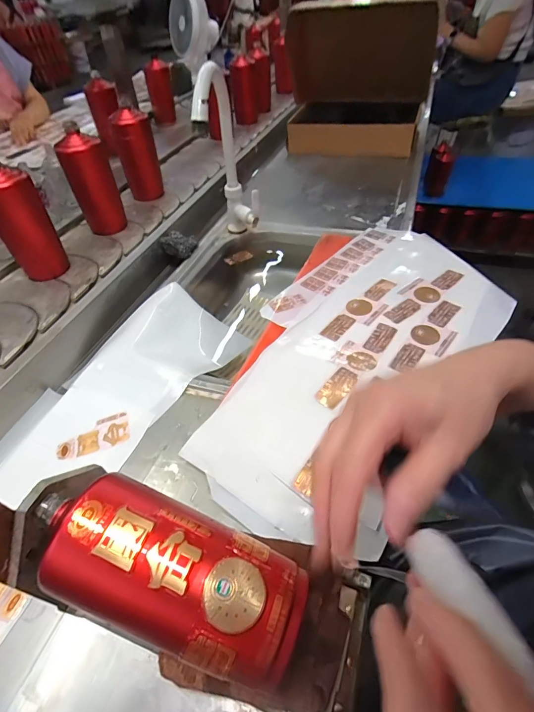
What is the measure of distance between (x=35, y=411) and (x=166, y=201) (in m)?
0.569

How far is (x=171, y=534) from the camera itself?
24.0cm

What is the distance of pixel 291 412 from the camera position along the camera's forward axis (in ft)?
1.367

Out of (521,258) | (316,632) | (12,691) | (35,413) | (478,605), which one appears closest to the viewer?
(478,605)

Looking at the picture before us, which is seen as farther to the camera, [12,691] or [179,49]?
[179,49]

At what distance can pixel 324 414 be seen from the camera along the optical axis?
422 mm

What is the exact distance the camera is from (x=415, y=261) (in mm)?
647

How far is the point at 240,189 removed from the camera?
0.731 m

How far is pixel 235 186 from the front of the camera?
28.61 inches

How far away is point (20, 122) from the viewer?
49.96 inches

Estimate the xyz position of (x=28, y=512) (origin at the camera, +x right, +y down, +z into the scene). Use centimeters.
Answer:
(-17.1, 11.3, 26.3)

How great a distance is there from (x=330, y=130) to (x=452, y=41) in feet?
6.096

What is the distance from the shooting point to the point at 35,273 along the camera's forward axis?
653 millimetres

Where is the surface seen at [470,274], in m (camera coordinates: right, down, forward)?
(0.347, -0.140, 0.623)

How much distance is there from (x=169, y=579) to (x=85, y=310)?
1.546ft

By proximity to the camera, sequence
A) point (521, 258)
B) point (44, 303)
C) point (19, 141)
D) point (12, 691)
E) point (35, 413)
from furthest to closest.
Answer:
point (521, 258) > point (19, 141) > point (44, 303) > point (35, 413) > point (12, 691)

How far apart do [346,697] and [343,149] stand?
1.153 m

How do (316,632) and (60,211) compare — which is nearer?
(316,632)

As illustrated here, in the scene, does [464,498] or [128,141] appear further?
[128,141]

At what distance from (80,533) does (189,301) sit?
467 mm

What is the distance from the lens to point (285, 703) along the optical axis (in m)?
0.244

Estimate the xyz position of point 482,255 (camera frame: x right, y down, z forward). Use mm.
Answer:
(1042, -488, 1768)

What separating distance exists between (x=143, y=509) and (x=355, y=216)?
73.2 centimetres
